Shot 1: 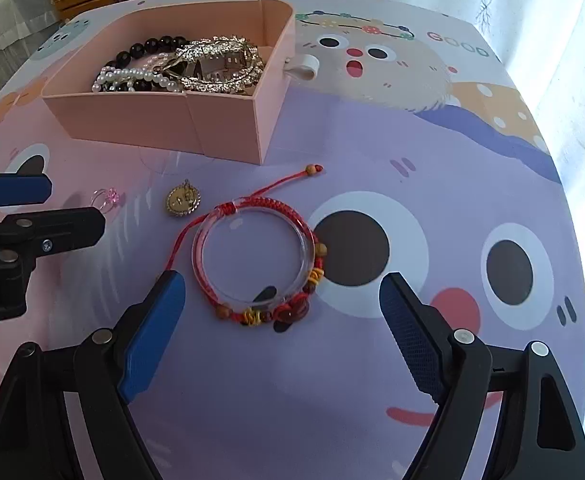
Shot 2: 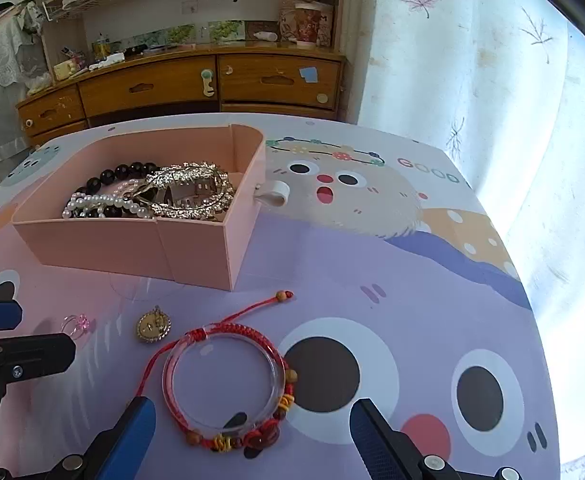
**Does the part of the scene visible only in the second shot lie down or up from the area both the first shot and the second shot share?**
up

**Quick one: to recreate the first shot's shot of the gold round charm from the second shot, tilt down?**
yes

